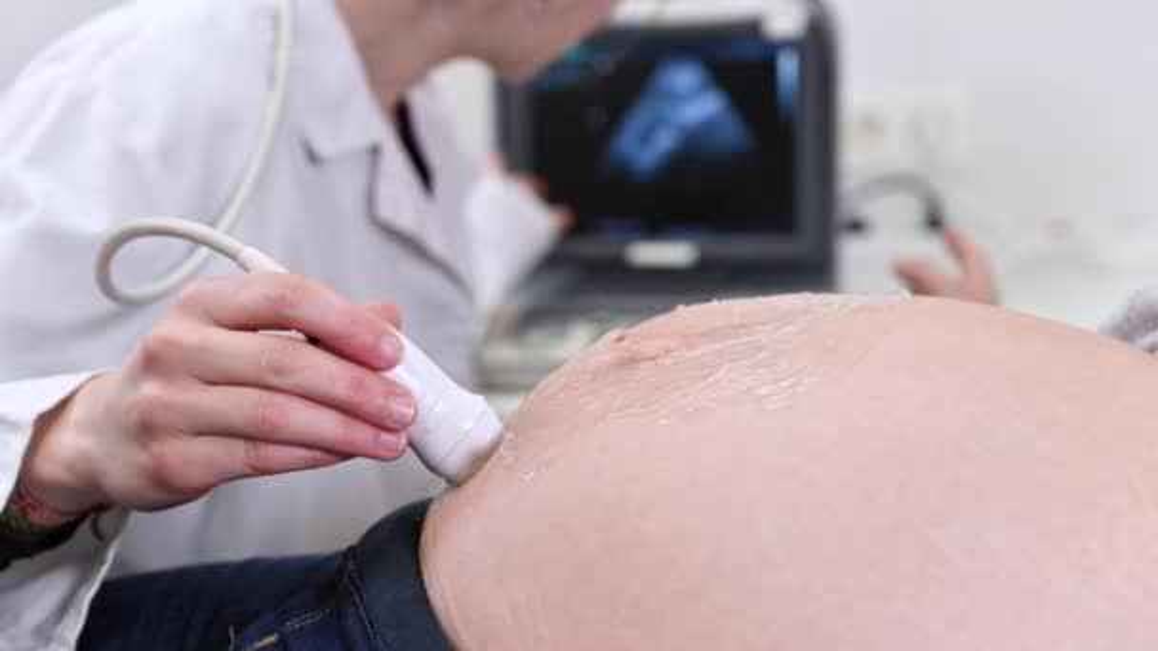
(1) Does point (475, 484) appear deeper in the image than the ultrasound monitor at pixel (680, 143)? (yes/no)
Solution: No.
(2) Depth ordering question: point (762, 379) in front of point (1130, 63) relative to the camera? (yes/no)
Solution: Yes.
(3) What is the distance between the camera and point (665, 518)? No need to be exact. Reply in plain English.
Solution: The camera is separated from point (665, 518) by 104cm.
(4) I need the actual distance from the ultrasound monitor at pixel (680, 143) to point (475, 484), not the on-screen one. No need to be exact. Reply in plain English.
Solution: The vector from the ultrasound monitor at pixel (680, 143) to point (475, 484) has a length of 84cm.
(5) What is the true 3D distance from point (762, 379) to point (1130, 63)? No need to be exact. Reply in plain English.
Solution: A straight line from point (762, 379) to point (1130, 63) would be 111cm long.
